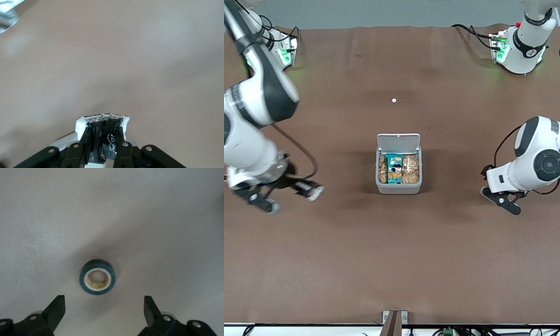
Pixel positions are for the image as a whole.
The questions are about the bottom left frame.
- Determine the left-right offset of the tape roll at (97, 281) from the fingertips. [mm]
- left 15 mm
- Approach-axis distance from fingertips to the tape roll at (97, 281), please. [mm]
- 56 mm
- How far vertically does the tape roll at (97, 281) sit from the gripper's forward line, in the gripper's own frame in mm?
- up 12 mm
